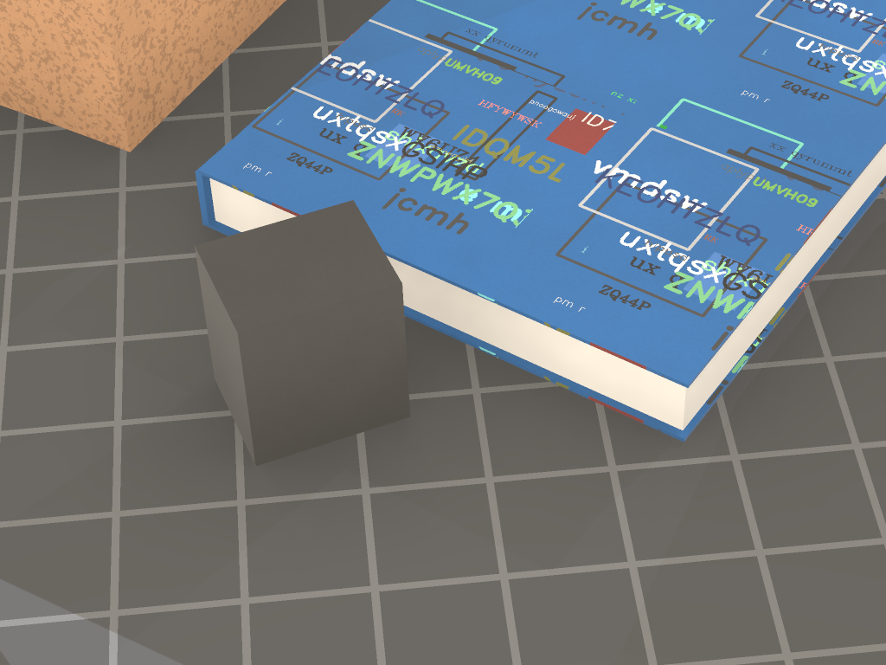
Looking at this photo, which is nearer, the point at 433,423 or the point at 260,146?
the point at 433,423

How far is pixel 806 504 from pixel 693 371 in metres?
0.037

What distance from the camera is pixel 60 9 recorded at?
513mm

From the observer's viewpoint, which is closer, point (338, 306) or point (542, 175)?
point (338, 306)

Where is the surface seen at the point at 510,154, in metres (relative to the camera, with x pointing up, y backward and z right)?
(0.042, -0.502, 0.016)

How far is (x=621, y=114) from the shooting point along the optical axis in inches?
20.14

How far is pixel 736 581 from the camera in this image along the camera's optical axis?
0.431 meters

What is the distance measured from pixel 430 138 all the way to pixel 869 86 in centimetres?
10.9

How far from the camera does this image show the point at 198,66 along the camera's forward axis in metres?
0.551

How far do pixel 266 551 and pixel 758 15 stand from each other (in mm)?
199

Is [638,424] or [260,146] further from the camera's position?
[260,146]

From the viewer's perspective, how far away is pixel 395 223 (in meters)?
0.485

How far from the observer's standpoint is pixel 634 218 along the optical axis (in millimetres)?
484

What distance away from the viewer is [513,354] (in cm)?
47.8

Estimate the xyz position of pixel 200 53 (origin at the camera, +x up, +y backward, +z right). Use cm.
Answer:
(7.3, -54.9, -6.3)

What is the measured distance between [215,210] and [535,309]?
0.303 ft

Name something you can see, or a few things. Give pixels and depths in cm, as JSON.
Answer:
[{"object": "block", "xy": [305, 331], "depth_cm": 43.6}]

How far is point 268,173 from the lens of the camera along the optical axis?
0.500 m
